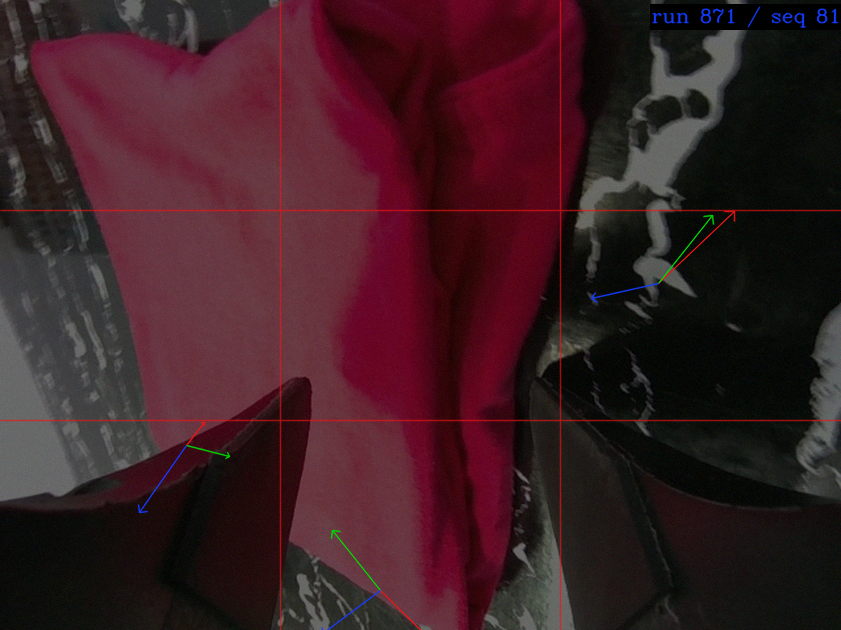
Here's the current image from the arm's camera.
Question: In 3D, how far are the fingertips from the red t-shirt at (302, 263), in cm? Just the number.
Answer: 5.1

